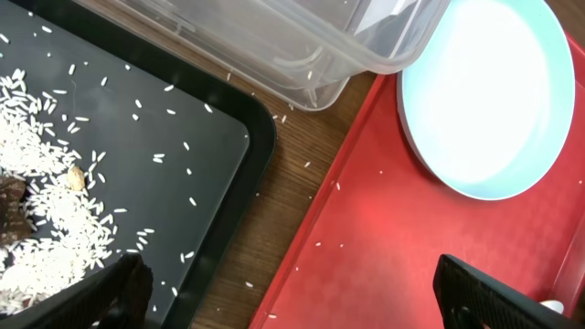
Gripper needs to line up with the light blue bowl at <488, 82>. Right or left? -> right
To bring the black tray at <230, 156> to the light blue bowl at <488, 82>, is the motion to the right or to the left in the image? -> right
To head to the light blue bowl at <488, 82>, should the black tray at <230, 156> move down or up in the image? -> up
